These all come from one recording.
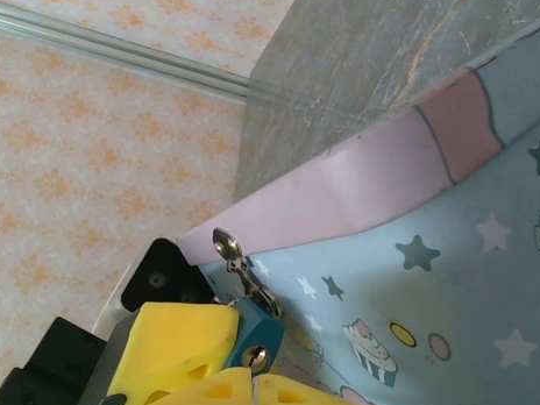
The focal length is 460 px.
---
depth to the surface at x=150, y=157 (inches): 31
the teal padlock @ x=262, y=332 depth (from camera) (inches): 5
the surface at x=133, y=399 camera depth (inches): 5
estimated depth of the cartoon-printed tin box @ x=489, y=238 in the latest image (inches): 3
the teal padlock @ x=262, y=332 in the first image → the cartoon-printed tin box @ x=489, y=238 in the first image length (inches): 3
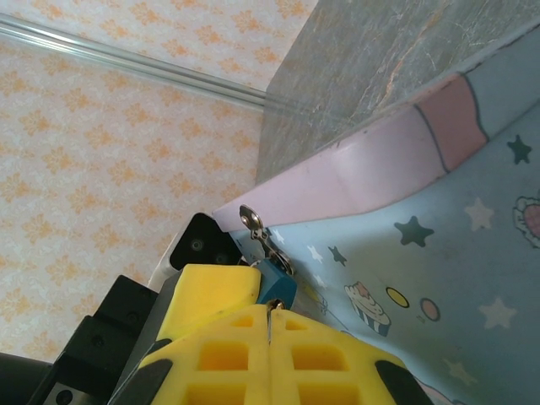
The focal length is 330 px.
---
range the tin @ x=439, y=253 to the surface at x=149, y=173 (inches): 29
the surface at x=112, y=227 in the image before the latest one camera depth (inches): 29
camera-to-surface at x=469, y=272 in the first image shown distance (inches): 3
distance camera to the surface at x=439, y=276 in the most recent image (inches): 3
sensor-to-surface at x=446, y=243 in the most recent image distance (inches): 3
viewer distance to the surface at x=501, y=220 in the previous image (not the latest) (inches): 3
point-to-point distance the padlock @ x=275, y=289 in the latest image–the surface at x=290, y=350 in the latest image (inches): 2
